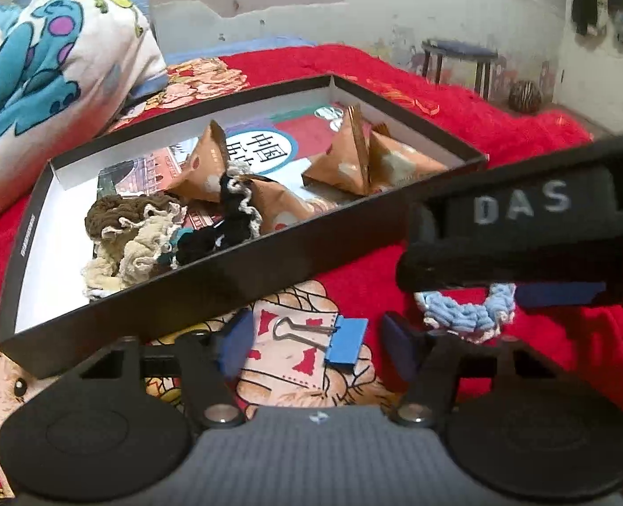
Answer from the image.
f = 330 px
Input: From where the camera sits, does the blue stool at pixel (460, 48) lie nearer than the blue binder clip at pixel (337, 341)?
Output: nope
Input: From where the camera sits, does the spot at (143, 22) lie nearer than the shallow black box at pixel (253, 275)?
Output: nope
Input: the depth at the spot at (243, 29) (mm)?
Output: roughly 948 millimetres
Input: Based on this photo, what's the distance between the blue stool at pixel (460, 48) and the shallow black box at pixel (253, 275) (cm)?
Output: roughly 123.1 centimetres
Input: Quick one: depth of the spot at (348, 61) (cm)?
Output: roughly 53.1 centimetres
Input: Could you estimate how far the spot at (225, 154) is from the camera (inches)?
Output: roughly 8.4 inches
